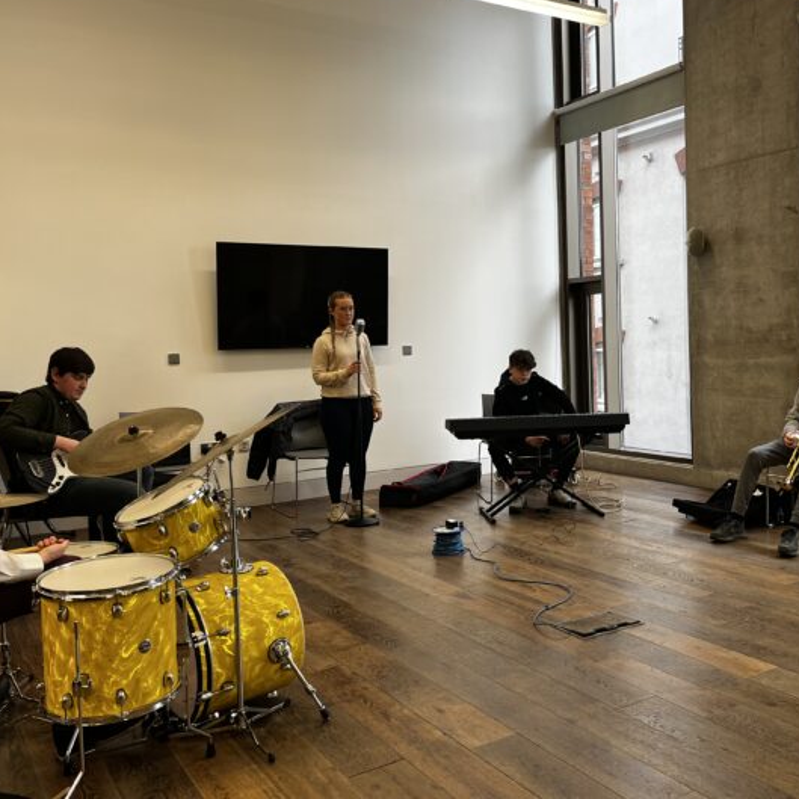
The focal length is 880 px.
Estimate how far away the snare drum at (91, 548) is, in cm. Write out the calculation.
Endpoints: (65, 550), (118, 549)
True span: about 18.8 cm
Span in pixels = sqrt((118 - 65)^2 + (550 - 549)^2) = 53 px
Distance from the camera = focal length * true span / span in pixels = 880 * 18.8 / 53 = 312.2 cm
